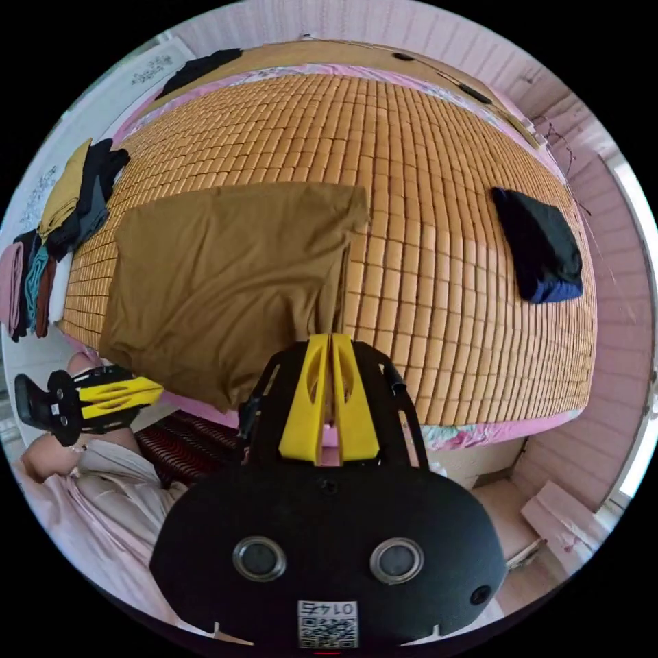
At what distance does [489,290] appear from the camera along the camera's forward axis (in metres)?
0.253

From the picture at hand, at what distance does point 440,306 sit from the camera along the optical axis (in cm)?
25.4

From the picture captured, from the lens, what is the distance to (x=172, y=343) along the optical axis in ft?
0.815

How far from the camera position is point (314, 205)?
0.229 meters

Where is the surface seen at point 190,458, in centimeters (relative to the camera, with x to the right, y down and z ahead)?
(-41.2, 36.1, 41.1)

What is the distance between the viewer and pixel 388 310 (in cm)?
25.5

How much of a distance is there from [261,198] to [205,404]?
338 millimetres

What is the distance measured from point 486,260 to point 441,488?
1.191 feet

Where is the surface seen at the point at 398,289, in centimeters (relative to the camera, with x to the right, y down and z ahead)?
(9.6, -6.4, 25.7)

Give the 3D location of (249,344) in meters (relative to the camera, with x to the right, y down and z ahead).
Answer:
(-0.110, 0.012, 0.249)

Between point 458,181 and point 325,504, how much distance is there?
0.472 meters

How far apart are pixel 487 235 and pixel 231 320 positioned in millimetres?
451

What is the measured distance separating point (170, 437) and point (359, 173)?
0.841 metres

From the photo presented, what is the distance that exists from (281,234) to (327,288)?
9.8 centimetres

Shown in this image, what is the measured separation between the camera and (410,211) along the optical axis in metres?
0.249

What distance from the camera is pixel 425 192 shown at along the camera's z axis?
25.1 centimetres

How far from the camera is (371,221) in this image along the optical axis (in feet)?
0.817

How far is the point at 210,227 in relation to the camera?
0.771 ft
